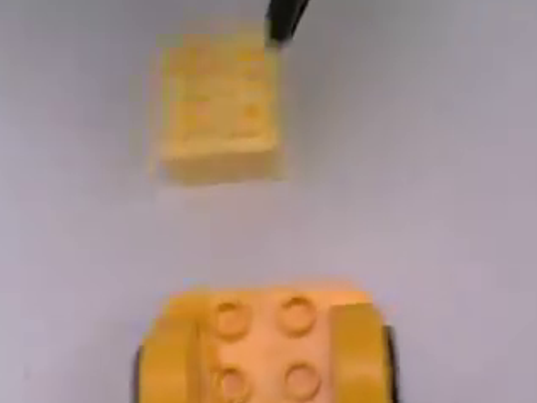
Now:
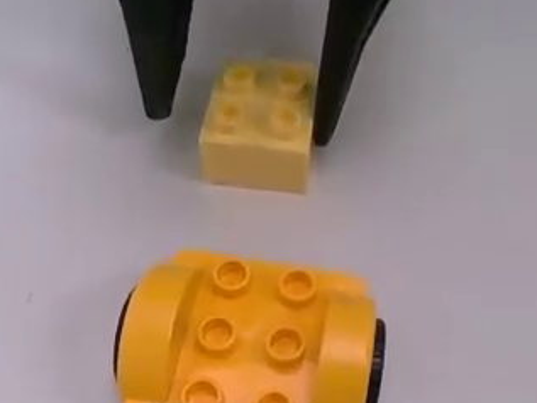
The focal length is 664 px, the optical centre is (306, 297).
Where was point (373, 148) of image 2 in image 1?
[344, 105]
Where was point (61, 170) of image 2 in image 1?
[23, 206]
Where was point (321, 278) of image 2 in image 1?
[318, 296]
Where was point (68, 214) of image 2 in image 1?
[44, 256]
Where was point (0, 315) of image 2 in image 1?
[10, 384]
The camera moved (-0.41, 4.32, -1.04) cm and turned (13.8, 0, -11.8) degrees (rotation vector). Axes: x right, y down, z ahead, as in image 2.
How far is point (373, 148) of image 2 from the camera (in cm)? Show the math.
Match in image 1: (344, 105)
Lens distortion: small
Without the rotation = (344, 105) rotated by (-13.8, 0, 11.8) degrees = (364, 280)
Parallax in y = 280 - 148 = 132 px
Pixels from centre = 280 - 297 = -17 px
Depth = (focal length * move down - pixels from centre * move ahead) / parallax = (664 * 4.32 - (-17) * (-1.04)) / 132 = (2868.48 - 17.68) / 132 = 2850.8 / 132 = 21.6 cm
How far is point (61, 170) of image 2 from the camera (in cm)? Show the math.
Match in image 1: (23, 206)
Lens distortion: small
Without the rotation = (23, 206) rotated by (-13.8, 0, 11.8) degrees = (35, 310)
Parallax in y = 310 - 170 = 140 px
Pixels from centre = 310 - 297 = 13 px
Depth = (focal length * move down - pixels from centre * move ahead) / parallax = (664 * 4.32 - 13 * (-1.04)) / 140 = (2868.48 - (-13.52)) / 140 = 2882 / 140 = 20.6 cm
